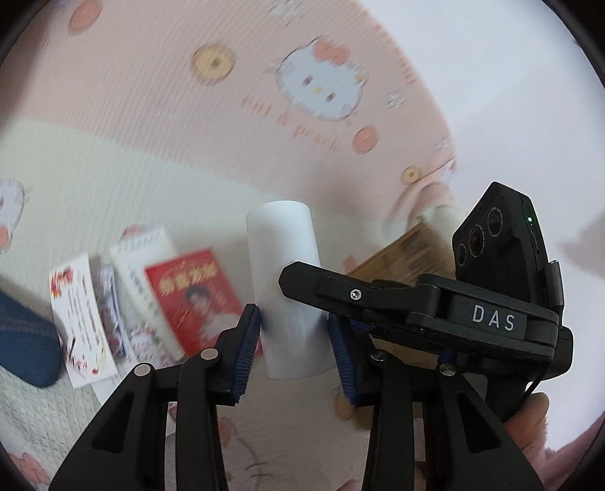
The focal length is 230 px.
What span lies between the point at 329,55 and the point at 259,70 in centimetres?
12.9

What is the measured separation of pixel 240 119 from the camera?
1.066 ft

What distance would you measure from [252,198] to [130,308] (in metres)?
0.270

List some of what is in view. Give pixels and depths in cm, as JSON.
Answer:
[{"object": "white carton", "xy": [140, 274], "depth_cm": 19.5}, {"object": "Hello Kitty cloth", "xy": [151, 113], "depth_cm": 24.5}, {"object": "red booklet", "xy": [193, 295], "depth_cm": 22.5}, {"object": "white cylinder", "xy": [282, 245], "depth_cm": 12.7}]

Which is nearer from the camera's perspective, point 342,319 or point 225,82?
point 342,319

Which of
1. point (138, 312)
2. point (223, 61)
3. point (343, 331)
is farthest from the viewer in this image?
point (223, 61)

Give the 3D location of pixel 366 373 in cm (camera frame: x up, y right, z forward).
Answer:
(-4.4, 2.5, 7.3)

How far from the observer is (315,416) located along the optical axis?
0.241m

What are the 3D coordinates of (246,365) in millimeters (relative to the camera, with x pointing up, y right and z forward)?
(-47, -22, 86)

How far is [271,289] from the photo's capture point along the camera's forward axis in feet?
0.403

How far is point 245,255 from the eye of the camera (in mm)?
315

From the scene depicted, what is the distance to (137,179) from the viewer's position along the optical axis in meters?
0.247

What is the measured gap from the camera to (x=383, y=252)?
12.06 inches

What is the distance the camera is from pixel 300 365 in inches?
4.41

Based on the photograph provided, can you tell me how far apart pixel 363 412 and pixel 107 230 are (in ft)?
1.311

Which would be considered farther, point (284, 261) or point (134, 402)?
point (284, 261)

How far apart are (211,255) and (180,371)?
0.210 meters

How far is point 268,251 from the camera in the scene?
0.127 metres
